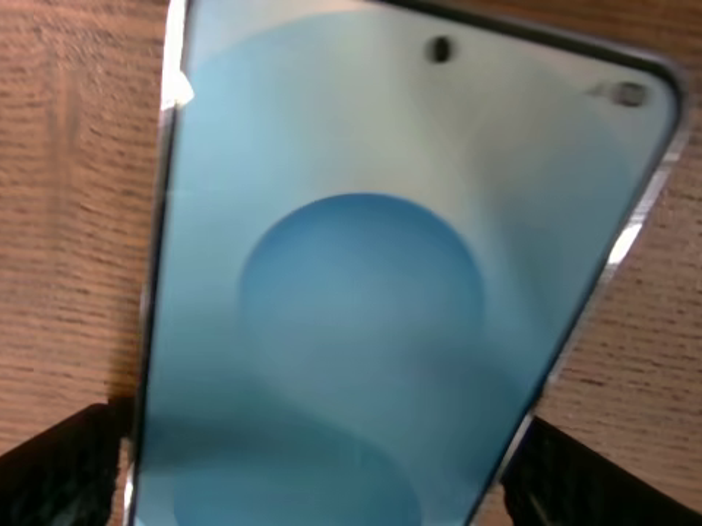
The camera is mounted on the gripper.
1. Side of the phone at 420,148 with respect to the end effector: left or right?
Right
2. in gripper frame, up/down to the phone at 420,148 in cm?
Up 5.7 cm
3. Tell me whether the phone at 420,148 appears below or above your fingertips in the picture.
Above
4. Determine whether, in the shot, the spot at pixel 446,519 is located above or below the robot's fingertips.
Below
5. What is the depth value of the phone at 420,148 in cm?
6.9 cm
